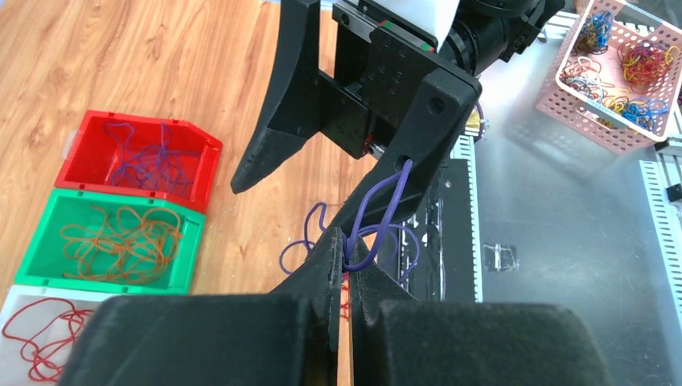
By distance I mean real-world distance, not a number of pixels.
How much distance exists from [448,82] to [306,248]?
1.370ft

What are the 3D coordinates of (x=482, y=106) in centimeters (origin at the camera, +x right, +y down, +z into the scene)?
(26.0, -17.3, 66.7)

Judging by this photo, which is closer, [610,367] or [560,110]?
[610,367]

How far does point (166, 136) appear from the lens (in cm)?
51.7

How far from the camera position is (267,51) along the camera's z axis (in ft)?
2.14

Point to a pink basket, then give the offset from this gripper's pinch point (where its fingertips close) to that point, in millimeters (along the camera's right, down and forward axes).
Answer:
(619, 68), offset (579, -290, 578)

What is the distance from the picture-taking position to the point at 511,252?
0.57m

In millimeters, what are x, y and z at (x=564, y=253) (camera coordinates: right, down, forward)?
(366, 96, 578)

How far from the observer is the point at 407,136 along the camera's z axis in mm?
166

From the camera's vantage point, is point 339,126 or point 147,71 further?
point 147,71

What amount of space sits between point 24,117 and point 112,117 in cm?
19.7

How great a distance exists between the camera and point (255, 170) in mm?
217

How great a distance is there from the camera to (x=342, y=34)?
0.20 m

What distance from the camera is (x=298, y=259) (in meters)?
0.52

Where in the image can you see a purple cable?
(378, 211)

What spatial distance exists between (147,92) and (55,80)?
15.1cm

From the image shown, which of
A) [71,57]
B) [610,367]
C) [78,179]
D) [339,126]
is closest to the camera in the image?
[339,126]

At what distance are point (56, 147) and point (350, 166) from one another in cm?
46.5

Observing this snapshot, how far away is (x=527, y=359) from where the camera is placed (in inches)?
1.23
